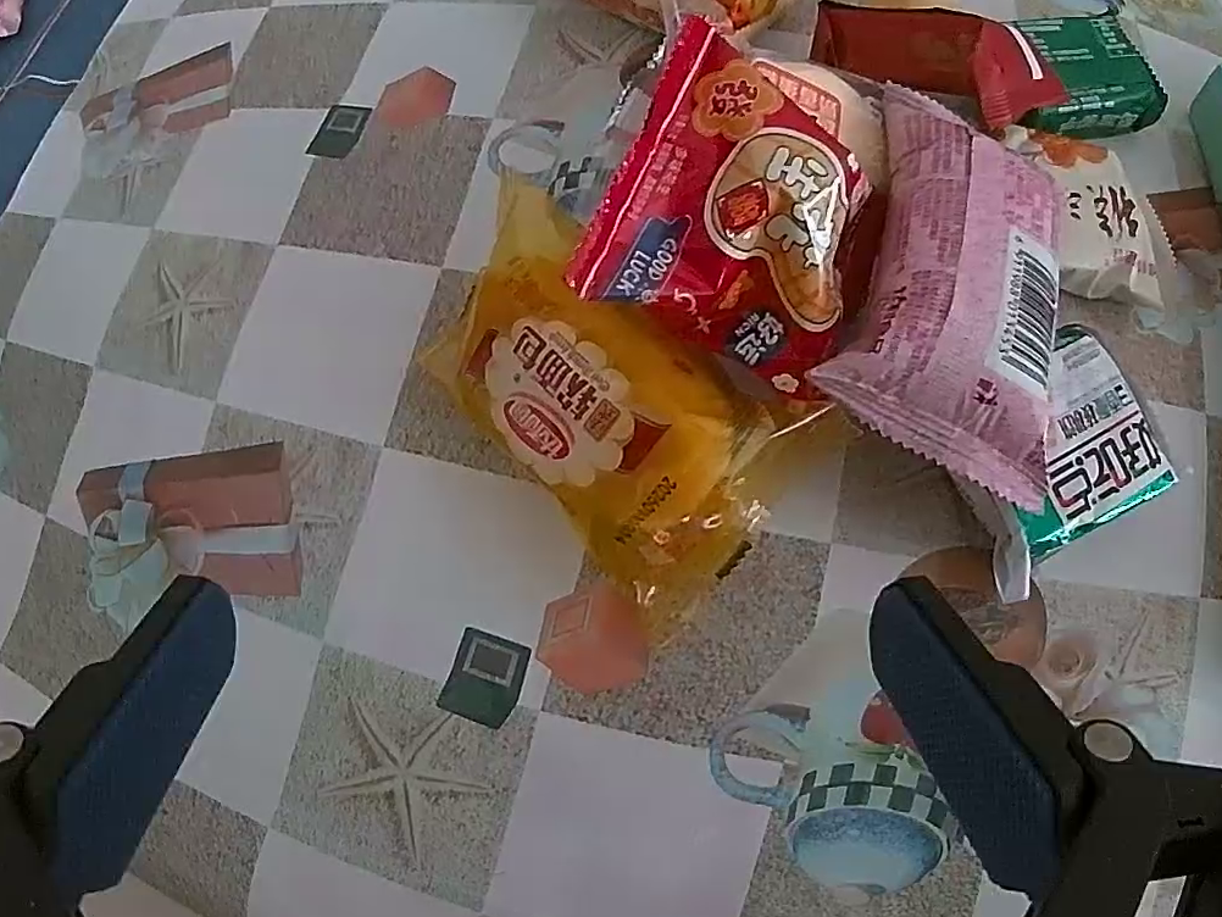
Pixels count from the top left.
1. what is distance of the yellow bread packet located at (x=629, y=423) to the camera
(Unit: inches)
From where the picture was taken, the yellow bread packet located at (x=629, y=423) is about 6.4in away.
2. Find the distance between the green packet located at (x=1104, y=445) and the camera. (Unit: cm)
The green packet located at (x=1104, y=445) appears at a camera distance of 16.1cm.
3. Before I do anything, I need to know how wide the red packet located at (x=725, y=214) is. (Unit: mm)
The physical width of the red packet located at (x=725, y=214) comes out to 52mm.
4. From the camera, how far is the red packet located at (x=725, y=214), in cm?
The z-distance from the camera to the red packet located at (x=725, y=214) is 15.3cm.
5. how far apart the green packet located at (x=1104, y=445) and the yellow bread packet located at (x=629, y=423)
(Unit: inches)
The segment joining the green packet located at (x=1104, y=445) and the yellow bread packet located at (x=629, y=423) has a length of 5.2in.
